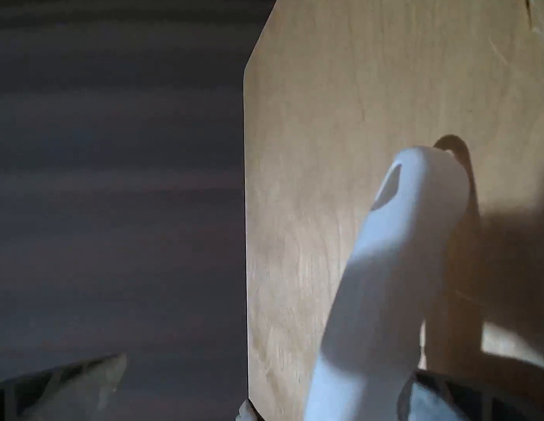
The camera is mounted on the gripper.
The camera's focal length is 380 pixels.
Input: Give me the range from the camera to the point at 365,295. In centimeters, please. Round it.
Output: Around 10 centimeters
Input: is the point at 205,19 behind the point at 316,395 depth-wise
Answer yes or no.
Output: Yes
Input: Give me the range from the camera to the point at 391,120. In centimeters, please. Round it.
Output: Around 15 centimeters
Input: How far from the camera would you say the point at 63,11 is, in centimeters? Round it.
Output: Around 95 centimeters
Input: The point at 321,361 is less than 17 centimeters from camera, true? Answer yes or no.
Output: Yes
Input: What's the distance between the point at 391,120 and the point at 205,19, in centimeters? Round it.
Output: Around 103 centimeters
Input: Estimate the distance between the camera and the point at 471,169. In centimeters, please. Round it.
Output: Around 11 centimeters
